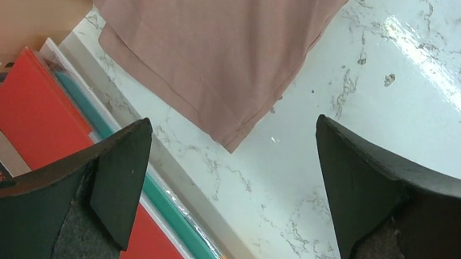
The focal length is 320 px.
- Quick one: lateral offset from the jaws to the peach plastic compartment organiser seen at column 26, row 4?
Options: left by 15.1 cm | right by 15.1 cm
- left by 15.1 cm
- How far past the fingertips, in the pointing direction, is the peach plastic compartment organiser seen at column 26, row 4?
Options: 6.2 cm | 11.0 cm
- 11.0 cm
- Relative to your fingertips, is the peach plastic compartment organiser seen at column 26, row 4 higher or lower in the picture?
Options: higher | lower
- higher
